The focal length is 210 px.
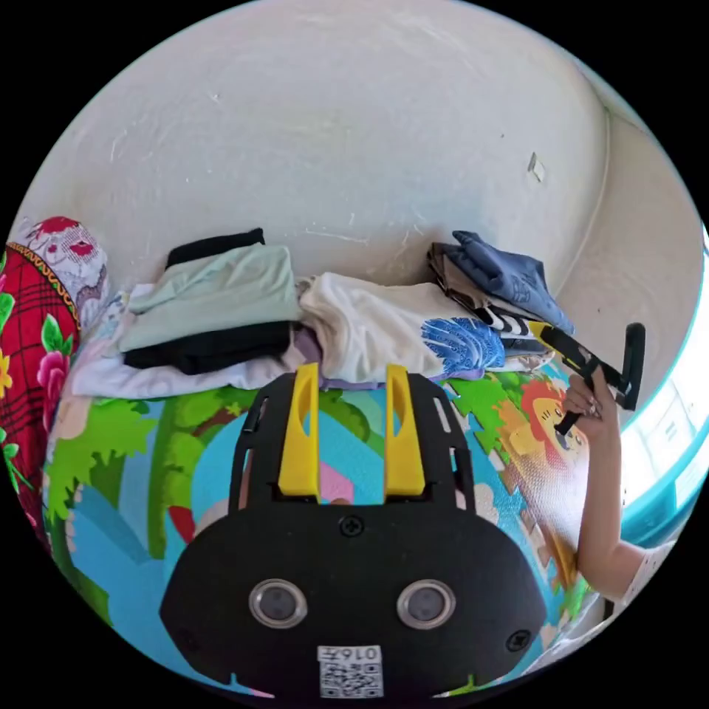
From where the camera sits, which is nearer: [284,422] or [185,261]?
[284,422]

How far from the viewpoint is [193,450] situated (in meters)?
0.217

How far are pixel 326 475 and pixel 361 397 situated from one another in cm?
15.3

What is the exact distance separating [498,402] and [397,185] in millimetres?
688

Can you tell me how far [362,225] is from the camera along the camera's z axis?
56.4 centimetres

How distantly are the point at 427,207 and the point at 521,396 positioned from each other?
67.8 centimetres

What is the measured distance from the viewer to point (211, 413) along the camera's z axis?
0.265m

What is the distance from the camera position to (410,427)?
0.262ft

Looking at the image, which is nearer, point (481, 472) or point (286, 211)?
point (481, 472)

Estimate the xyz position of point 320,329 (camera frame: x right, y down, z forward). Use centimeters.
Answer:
(-6.5, -5.6, 36.1)

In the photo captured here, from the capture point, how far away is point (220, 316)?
0.992 ft

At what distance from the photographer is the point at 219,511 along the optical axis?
17.6 centimetres

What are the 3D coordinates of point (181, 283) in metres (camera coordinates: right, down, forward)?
(-0.388, -0.170, 0.339)

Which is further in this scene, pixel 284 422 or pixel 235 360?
pixel 235 360

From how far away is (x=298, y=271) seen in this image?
59.7 centimetres

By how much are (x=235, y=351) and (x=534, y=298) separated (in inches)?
28.13

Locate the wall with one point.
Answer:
(332, 133)

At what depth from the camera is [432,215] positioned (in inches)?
23.56
